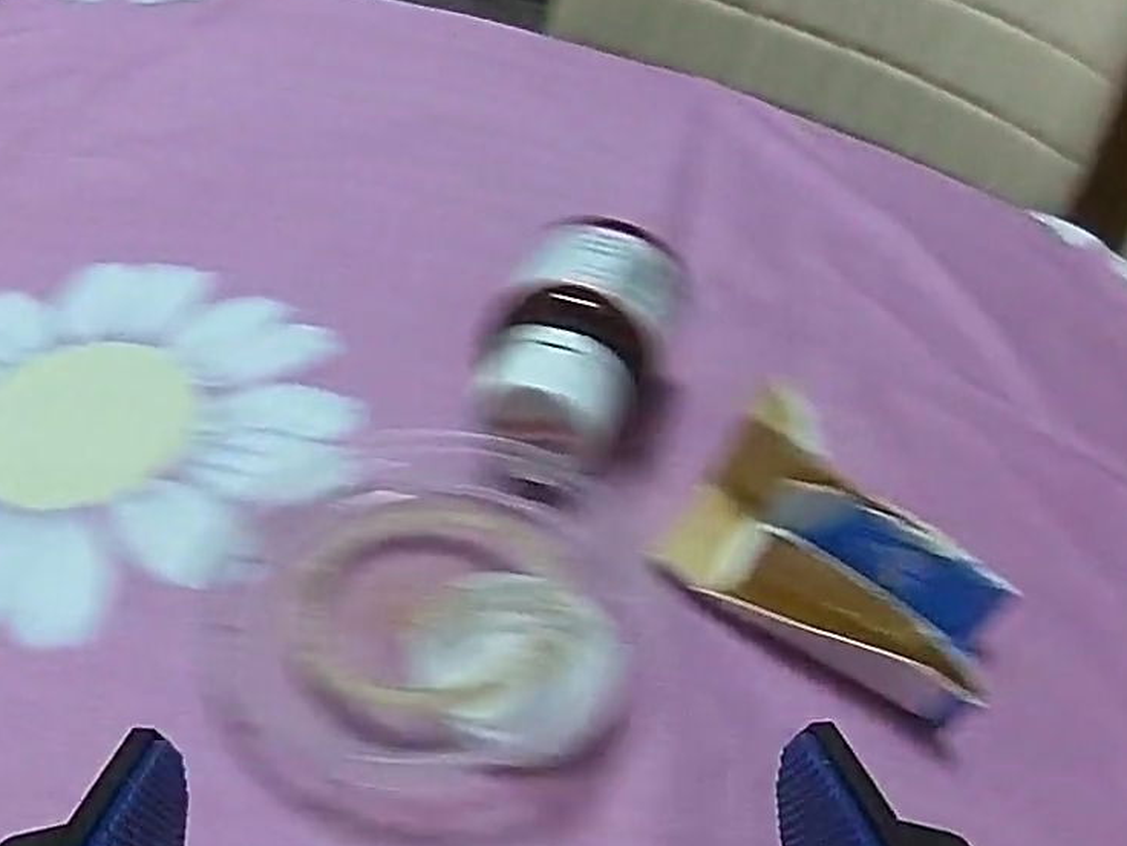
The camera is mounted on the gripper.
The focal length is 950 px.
> For a 3 cm opening, is the small bottle narrow enough?
A) No
B) Yes
A
> Along the viewing direction, how far away is the small bottle?
A) 40.0 cm
B) 11.8 cm
C) 73.6 cm
D) 21.7 cm
D
